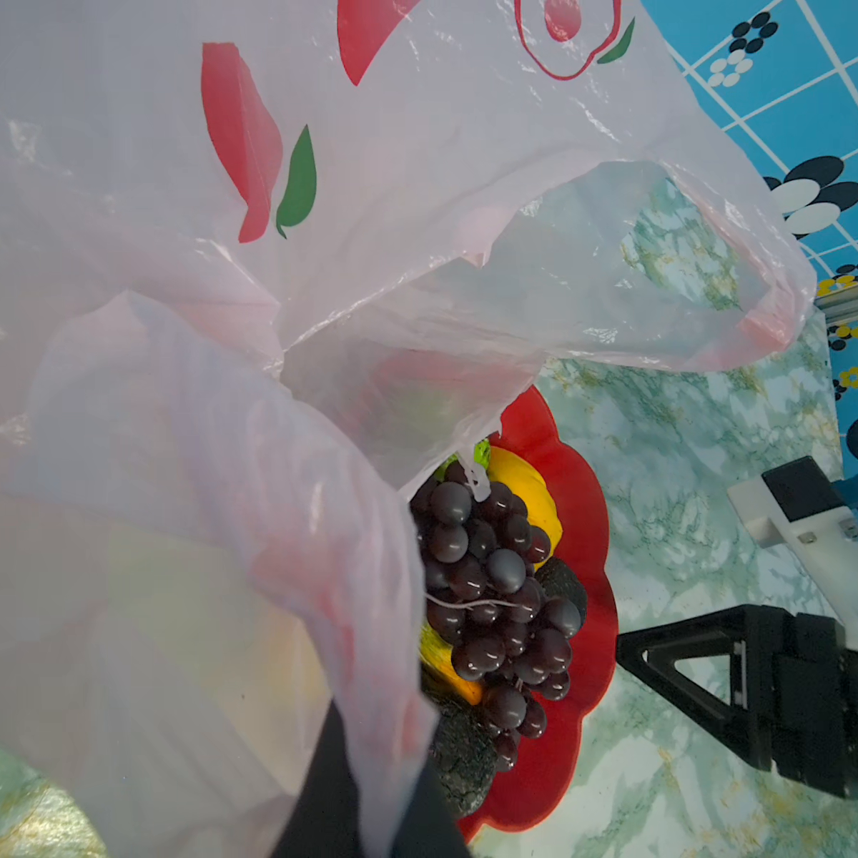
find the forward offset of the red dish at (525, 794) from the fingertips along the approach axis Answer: Roughly 3.5 inches
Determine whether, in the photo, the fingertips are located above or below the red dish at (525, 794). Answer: Above
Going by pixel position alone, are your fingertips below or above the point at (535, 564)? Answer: Below
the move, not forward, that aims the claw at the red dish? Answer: 3.6 inches right, 8.8 inches down
